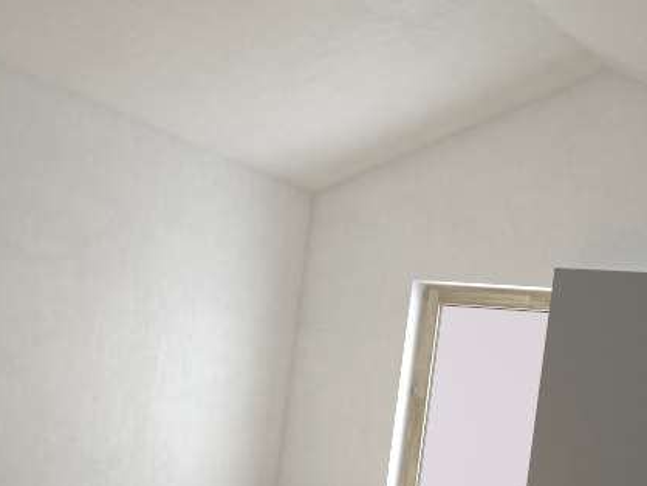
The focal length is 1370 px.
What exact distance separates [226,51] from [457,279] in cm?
248

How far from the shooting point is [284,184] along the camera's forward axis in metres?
10.6

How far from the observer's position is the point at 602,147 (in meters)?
9.61

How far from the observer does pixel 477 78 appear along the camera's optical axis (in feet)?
31.2

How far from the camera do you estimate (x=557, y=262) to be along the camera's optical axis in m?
9.61

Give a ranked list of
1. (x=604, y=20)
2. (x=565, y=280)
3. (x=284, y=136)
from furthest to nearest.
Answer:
(x=284, y=136) > (x=565, y=280) > (x=604, y=20)

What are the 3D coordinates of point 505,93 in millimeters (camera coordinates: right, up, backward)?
(1272, 1028, -9794)

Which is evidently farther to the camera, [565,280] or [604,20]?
[565,280]

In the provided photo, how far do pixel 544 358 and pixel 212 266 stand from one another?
2432mm

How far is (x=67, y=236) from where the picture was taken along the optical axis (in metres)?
8.76

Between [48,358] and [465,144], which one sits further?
[465,144]

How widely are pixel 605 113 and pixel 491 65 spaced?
92 cm

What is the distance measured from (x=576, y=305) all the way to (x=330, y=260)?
2.27 m

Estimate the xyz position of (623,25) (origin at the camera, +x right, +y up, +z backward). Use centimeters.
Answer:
(167, 120, -781)

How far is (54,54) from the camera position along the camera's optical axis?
8357mm

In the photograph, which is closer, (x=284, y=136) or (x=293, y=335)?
(x=284, y=136)

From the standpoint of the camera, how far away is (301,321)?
10.7 meters

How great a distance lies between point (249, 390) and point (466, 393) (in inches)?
63.3

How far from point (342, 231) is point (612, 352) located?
2.60 metres

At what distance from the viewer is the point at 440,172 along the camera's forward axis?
10.3m

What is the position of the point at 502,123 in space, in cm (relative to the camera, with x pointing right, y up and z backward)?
(129, 85, -1008)

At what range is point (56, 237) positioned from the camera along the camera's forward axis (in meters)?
8.69

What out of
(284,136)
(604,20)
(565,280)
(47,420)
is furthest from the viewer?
(284,136)
